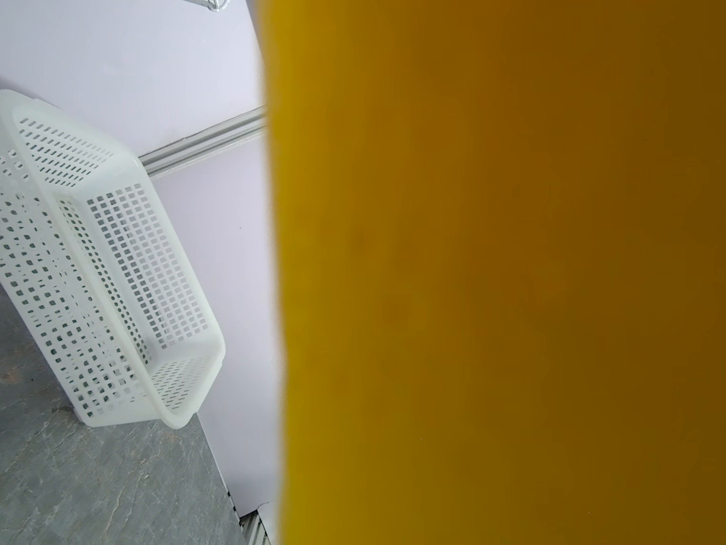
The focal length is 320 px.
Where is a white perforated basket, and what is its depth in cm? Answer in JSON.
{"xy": [51, 193], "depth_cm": 29.3}
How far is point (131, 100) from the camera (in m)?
0.526
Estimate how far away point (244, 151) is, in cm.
69.5
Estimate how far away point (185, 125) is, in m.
0.642
